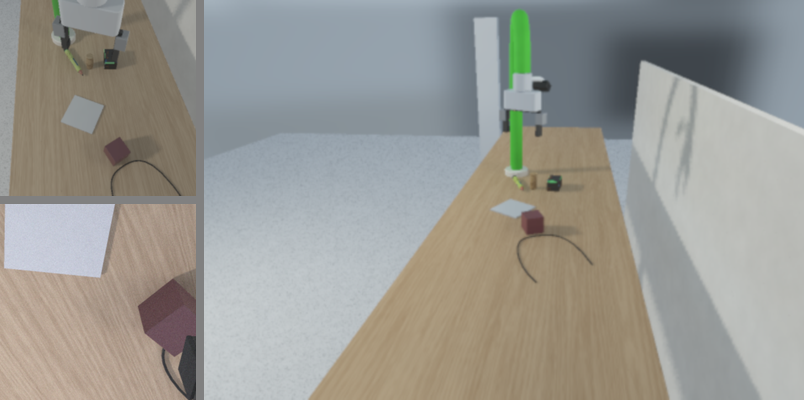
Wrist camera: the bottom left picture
Input: The block at <173, 317> is less than 0.7 m from camera, true?
(a) Yes
(b) No
Output: a
Input: Which is the closer of the two, the tile at <57, 221> or the point at <18, 332>?
(a) the point at <18, 332>
(b) the tile at <57, 221>
Output: b
Input: Give the depth of the point at <67, 390> relative to the camera.
(a) 0.99 m
(b) 0.50 m
(c) 1.96 m
Output: b
Input: What's the distance from my viewpoint to the point at <185, 308>?
(a) 0.58 m
(b) 0.37 m
Output: b
Input: distance camera the point at <0, 313>
(a) 0.29 m
(b) 0.61 m
(c) 0.42 m
(d) 0.20 m
Output: c
Input: Depth of the point at <154, 335> from the viewer?
(a) 0.39 m
(b) 0.67 m
(c) 0.22 m
Output: a
Input: Quick check: how far is the block at <173, 317> from the tile at <57, 221>?
(a) 0.08 m
(b) 0.14 m
(c) 0.02 m
(d) 0.04 m
Output: b
